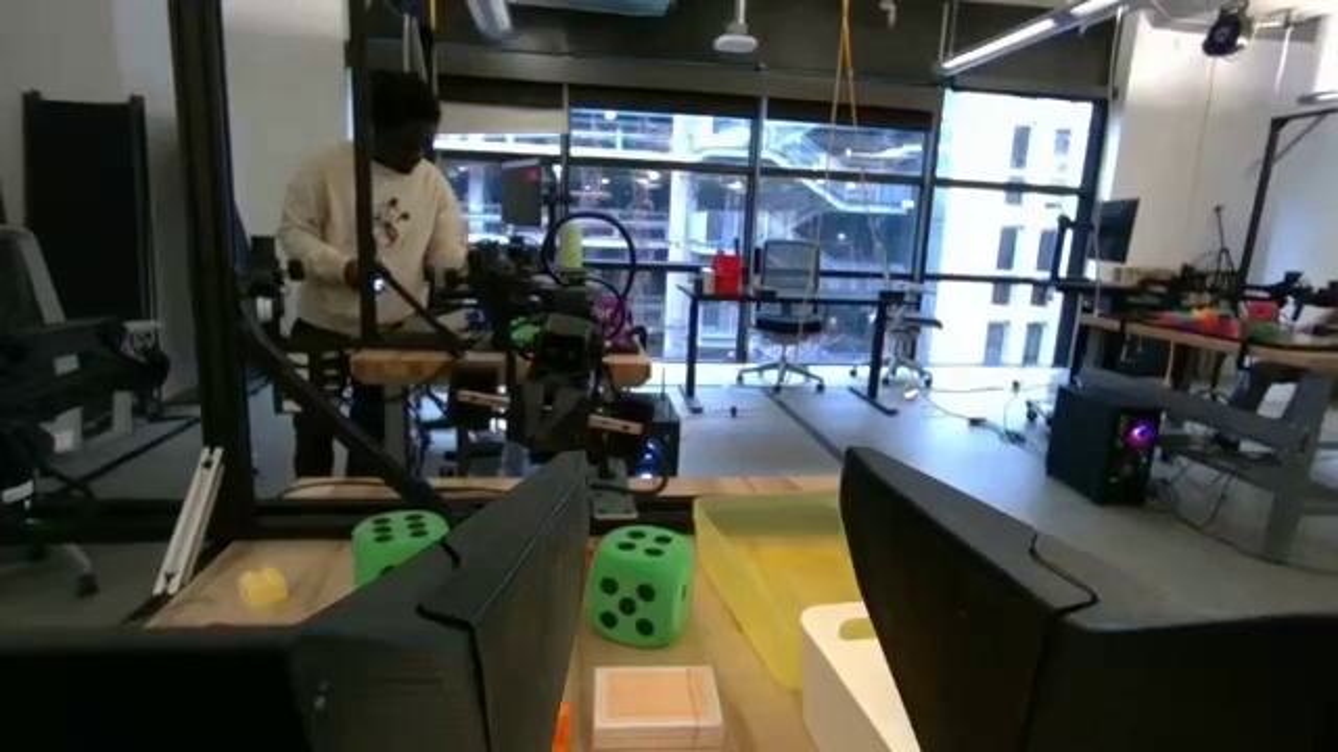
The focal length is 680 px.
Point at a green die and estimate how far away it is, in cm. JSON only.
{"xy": [638, 594], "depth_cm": 57.5}
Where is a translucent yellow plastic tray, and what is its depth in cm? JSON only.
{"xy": [774, 554], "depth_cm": 75.4}
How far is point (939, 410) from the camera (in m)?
4.565
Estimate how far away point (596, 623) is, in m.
0.593
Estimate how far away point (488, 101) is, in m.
4.266
